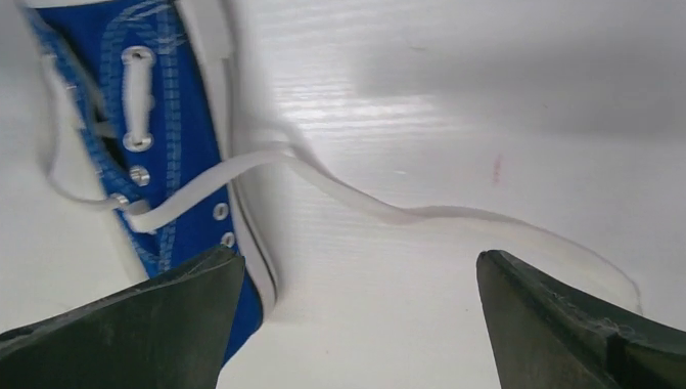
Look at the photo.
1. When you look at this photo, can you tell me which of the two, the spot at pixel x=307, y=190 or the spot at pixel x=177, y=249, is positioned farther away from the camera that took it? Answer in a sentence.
That would be the spot at pixel x=307, y=190.
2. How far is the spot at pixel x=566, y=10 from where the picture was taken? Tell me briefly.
Around 164 mm.
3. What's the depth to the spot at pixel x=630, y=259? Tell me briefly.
Close to 208 mm.
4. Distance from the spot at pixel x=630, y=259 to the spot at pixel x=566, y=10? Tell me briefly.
124 mm or so.
